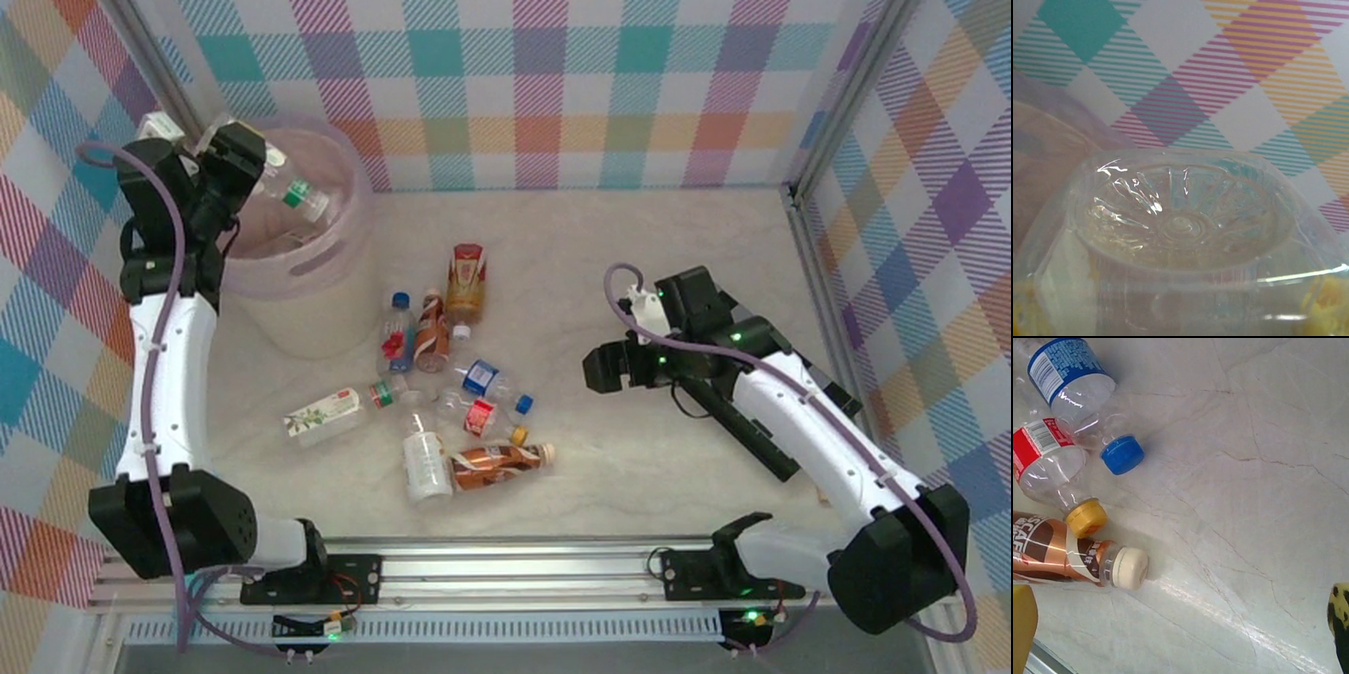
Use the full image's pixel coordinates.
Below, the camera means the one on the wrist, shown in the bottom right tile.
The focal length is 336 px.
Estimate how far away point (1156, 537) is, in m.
0.277
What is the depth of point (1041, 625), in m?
0.323
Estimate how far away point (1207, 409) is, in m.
0.263
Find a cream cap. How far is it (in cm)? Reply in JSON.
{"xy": [1130, 568], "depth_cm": 25.3}
